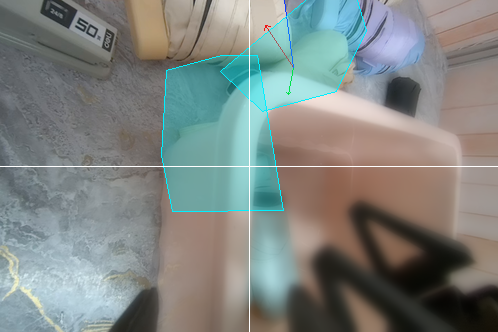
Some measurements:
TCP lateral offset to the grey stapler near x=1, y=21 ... 127 mm to the left
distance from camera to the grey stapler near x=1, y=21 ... 135 mm
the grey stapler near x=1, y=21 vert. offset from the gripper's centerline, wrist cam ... 95 mm up
